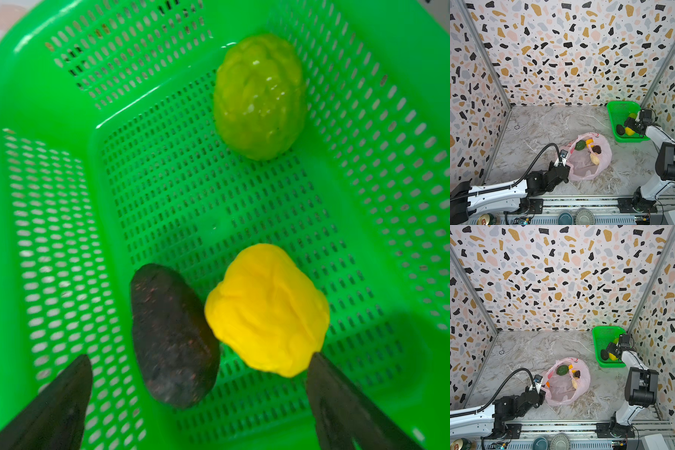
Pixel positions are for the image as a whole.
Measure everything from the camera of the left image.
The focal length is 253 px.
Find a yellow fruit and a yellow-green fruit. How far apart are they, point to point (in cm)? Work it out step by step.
Yellow fruit: pixel (267, 311), depth ≈ 13.2 cm
Yellow-green fruit: pixel (258, 98), depth ≈ 15.8 cm
Offset in the image plane ≈ 11.6 cm
Depth offset = 15.8 - 13.2 = 2.6 cm
Straight-line distance = sqrt(offset in the image plane^2 + depth offset^2) = sqrt(11.6^2 + 2.6^2) = 11.9 cm
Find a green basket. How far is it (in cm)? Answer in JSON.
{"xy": [41, 233], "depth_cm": 18.7}
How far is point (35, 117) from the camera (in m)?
0.221
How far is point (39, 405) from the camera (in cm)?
6.8
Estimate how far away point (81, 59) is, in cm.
22.1
